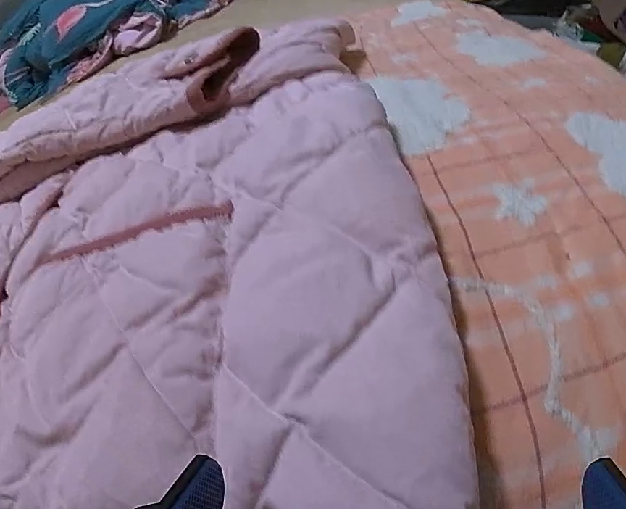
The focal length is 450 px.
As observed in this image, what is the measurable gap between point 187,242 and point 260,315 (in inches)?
2.77

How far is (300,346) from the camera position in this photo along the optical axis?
0.487 ft

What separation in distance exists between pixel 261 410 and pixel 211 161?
178 mm

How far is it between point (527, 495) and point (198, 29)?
130.2 centimetres

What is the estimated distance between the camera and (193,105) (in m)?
0.334

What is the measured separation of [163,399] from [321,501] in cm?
7.0

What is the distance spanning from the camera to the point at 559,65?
382 mm

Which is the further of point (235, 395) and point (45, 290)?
point (45, 290)

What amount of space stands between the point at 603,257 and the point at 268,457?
180 mm

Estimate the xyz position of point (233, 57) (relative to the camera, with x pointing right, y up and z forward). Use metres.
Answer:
(-0.081, 0.186, 0.388)

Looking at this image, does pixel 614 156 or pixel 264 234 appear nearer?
pixel 264 234

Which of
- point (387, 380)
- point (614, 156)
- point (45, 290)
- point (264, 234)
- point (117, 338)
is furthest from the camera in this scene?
point (614, 156)

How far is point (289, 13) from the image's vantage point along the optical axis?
948 millimetres

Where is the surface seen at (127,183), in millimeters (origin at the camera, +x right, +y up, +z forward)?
(-131, 54, 291)

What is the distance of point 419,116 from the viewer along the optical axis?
32.3cm

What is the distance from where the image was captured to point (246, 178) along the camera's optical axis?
0.240 m

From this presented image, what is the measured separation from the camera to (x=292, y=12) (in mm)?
955

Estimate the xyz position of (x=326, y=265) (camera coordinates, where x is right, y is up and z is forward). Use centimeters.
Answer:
(0.5, -0.4, 17.3)

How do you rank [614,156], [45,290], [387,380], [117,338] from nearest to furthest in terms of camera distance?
[387,380]
[117,338]
[45,290]
[614,156]

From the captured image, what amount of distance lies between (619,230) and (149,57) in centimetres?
46.1

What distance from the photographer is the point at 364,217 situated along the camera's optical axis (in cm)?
18.9

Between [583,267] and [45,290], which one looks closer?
[583,267]

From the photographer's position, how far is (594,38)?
1124mm
